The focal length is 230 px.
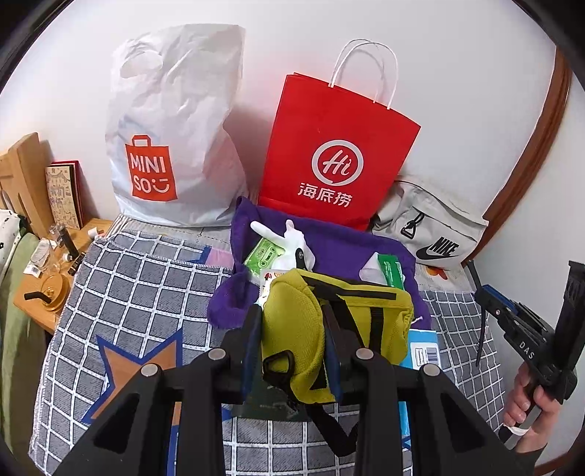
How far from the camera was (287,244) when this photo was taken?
34.0 cm

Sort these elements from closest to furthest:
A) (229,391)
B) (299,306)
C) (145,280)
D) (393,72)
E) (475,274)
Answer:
(229,391) → (299,306) → (475,274) → (145,280) → (393,72)

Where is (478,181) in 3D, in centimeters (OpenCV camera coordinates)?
(54.5, -17.8, 48.3)

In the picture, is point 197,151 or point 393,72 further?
point 393,72

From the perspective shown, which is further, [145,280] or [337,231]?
[337,231]

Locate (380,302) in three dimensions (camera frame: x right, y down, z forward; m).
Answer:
(0.057, 0.041, 0.133)

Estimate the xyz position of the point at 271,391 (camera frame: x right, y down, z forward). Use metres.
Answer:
(-0.020, 0.146, 0.180)

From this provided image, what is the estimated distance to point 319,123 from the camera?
30.5cm

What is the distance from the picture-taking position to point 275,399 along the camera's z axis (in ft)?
0.575

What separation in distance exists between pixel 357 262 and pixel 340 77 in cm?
36.2

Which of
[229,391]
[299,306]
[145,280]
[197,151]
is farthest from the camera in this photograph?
[145,280]

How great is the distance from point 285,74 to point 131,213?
37.6cm

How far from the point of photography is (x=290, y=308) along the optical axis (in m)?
0.101

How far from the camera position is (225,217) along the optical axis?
0.371 metres

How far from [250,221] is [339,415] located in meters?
0.330

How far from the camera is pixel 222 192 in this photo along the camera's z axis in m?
0.334

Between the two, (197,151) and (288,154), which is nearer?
(197,151)

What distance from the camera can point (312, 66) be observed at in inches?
12.97

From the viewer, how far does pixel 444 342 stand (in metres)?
0.332

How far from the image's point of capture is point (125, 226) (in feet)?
1.070

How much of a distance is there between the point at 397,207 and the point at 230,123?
38.2 centimetres

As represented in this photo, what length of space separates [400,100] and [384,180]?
195mm

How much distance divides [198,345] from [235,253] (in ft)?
0.451
